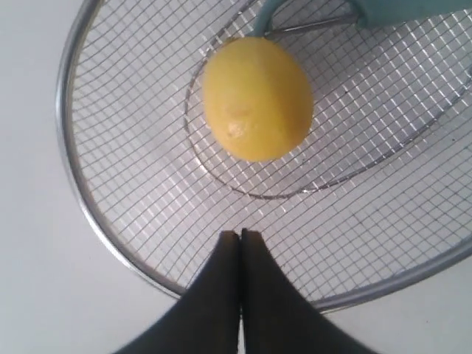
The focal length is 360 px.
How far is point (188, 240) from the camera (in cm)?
24.2
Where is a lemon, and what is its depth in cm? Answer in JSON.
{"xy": [258, 98], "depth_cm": 16.3}
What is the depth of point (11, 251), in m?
0.24
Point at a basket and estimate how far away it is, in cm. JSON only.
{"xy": [63, 141], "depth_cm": 16.2}
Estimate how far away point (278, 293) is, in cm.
7.9
